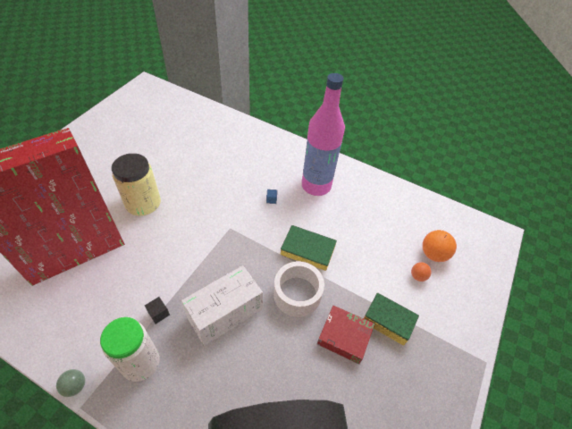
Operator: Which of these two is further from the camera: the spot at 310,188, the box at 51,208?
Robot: The spot at 310,188
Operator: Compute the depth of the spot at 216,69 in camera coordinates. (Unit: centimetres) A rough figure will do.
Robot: 159 cm
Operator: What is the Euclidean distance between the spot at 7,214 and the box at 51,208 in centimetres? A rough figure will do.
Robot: 6 cm
